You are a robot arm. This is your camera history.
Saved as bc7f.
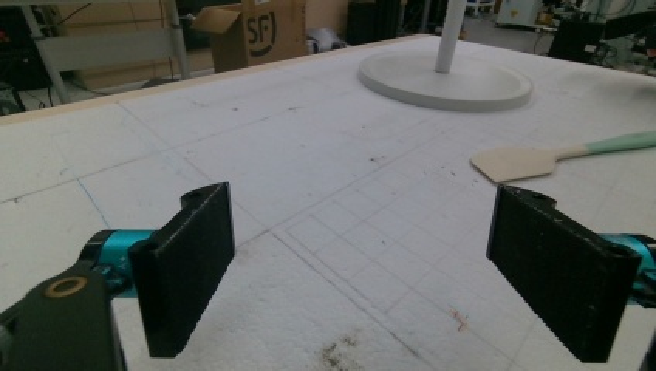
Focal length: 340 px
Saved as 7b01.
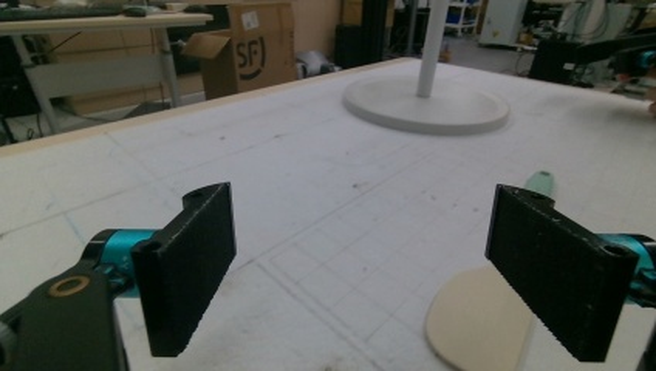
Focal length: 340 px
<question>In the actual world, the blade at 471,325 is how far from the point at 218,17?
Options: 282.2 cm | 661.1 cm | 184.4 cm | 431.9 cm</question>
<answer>282.2 cm</answer>
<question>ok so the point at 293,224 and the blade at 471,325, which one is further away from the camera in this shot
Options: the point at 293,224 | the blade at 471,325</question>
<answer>the point at 293,224</answer>
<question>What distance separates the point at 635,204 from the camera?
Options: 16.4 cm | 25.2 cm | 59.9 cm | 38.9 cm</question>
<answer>25.2 cm</answer>
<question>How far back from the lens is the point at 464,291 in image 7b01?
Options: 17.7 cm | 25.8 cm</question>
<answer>17.7 cm</answer>
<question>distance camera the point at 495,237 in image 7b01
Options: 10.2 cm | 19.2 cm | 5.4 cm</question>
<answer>10.2 cm</answer>
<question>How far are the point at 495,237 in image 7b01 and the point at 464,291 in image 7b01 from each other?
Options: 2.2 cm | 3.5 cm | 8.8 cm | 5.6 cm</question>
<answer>8.8 cm</answer>
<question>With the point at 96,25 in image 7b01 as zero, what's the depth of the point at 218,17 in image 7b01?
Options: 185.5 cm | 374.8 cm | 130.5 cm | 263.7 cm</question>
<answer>130.5 cm</answer>
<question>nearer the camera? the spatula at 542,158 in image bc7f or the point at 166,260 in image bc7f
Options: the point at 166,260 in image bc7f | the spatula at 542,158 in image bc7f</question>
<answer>the point at 166,260 in image bc7f</answer>
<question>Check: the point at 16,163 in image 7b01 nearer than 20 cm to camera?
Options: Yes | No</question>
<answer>No</answer>
